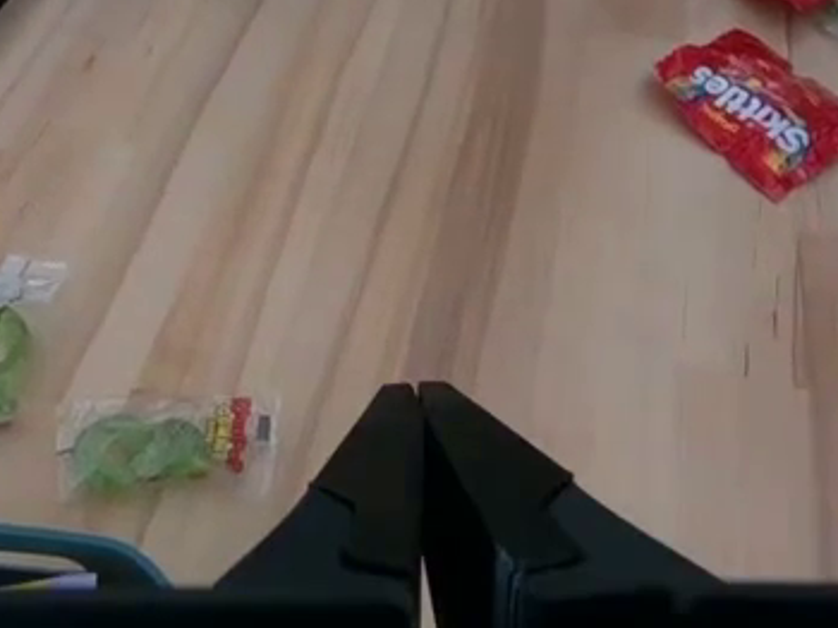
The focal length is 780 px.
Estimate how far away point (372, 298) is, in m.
0.296
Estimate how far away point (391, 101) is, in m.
0.352
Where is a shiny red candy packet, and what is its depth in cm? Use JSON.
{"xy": [767, 118], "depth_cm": 32.7}
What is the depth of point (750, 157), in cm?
32.3
